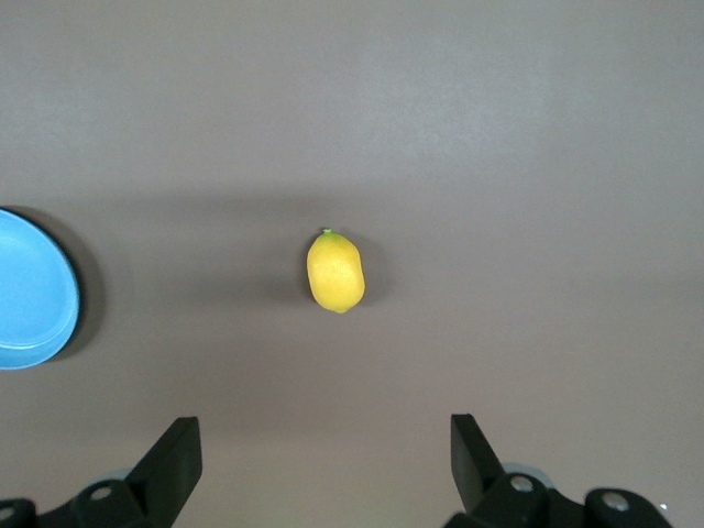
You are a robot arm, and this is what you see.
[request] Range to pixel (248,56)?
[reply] Depth: 44.3 cm.
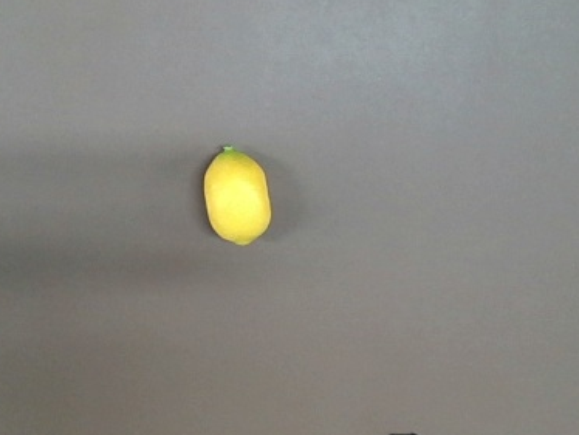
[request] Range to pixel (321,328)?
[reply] Depth: 63.1 cm.
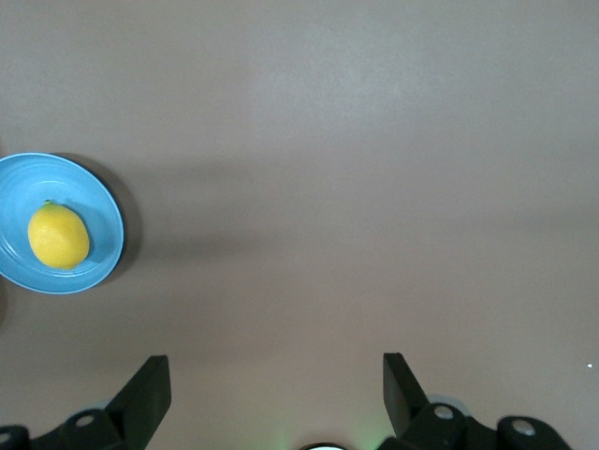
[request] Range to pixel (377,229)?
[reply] Depth: 53.9 cm.
